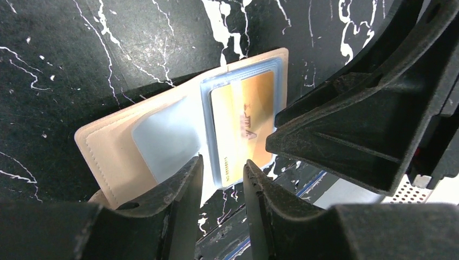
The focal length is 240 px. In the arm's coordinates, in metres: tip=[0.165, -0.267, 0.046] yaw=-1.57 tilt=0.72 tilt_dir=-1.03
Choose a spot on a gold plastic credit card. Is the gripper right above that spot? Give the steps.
Gold plastic credit card: pixel (243, 99)
Going straight down, the gripper lands at: (201, 143)
Offset right in the picture ≈ 0.035 m
Offset up in the picture ≈ 0.025 m
Picture right, in the arm's axes = (cos(yaw), sin(yaw)) = (cos(-1.57), sin(-1.57)) = (0.001, -1.000)
Picture up, in the arm's axes = (-sin(yaw), cos(yaw)) = (1.000, 0.001)
Move = offset right · picture right + offset up · picture up = 0.035 · (0.001, -1.000) + 0.025 · (1.000, 0.001) = (0.025, -0.035) m
Target = tip + move = (0.165, -0.267) + (0.025, -0.035) = (0.190, -0.302) m
Length of the move = √(0.025² + (-0.035)²) = 0.043 m
Lined up (within 0.02 m)? 0.043 ≥ 0.02, so no
